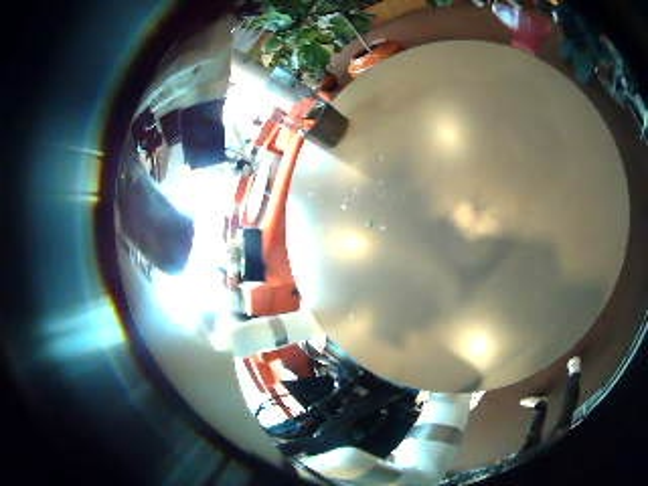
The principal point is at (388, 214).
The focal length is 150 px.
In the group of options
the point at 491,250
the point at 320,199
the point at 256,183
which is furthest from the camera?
the point at 256,183

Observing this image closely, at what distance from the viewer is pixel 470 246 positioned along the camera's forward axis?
0.631 ft

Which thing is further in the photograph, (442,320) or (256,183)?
(256,183)

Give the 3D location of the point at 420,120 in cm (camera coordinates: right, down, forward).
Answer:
(6.3, -18.9, 27.4)

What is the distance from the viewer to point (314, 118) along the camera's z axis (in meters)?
0.35

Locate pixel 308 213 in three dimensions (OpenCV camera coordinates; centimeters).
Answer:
(-22.1, -0.1, 38.8)

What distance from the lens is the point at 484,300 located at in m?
0.17

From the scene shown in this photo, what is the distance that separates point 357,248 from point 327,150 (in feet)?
1.00

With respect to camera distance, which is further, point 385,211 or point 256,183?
point 256,183

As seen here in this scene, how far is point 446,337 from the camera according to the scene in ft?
0.58

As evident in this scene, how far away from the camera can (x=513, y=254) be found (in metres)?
0.16

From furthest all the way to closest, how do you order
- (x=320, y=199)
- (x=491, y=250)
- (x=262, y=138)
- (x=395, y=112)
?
(x=262, y=138), (x=320, y=199), (x=395, y=112), (x=491, y=250)

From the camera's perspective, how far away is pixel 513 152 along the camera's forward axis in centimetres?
18.0

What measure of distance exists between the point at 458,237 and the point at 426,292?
0.09 m

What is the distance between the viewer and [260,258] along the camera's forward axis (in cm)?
80.4

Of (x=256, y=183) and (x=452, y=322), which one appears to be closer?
(x=452, y=322)

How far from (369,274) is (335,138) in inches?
13.95

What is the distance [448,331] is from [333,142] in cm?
48.6

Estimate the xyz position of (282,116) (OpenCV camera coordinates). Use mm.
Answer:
(-256, -234, 275)

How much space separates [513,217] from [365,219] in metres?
0.24

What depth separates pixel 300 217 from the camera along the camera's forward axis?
0.41 m

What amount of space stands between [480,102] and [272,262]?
4.260 feet

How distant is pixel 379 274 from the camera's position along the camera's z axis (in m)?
0.25
